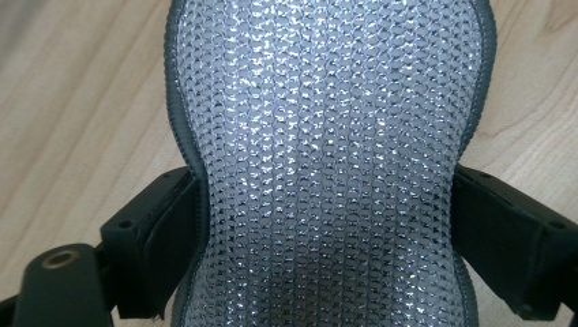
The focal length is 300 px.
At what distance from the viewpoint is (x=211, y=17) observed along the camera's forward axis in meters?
0.076

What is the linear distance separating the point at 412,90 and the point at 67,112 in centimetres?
12.3

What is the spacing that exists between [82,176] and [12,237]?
3.8 cm

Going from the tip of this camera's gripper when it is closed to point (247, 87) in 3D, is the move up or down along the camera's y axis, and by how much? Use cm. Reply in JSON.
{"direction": "up", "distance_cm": 2.7}

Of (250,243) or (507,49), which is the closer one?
(250,243)

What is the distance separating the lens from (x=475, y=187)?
0.075 m

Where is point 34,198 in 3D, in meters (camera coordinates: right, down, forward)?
(-0.100, 0.014, 0.116)

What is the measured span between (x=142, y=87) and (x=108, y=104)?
0.049 ft

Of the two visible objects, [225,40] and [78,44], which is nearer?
[225,40]

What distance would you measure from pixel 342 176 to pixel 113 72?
95 millimetres

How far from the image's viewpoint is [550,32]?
103 millimetres

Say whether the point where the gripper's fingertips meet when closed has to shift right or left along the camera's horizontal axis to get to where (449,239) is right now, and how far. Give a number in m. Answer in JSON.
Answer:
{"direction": "right", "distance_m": 0.036}

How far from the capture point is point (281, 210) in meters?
0.080

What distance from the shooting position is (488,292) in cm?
10.0

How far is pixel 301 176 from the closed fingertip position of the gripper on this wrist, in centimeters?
3.5

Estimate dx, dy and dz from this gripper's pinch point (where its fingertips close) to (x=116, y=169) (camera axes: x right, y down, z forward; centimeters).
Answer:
(-7.6, -0.5, 0.0)

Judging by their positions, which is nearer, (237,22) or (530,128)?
(237,22)

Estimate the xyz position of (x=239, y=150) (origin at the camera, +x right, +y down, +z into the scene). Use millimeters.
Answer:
(-13, -4, 79)

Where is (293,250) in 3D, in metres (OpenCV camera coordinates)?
(0.001, 0.024, 0.082)

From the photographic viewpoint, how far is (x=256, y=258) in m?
0.082

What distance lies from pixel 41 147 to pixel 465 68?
149mm

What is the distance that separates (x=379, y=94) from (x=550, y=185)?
0.081 metres

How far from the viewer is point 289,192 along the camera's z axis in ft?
0.261

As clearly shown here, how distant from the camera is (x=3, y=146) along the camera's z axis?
0.115 meters

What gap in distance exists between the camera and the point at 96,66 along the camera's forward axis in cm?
11.2
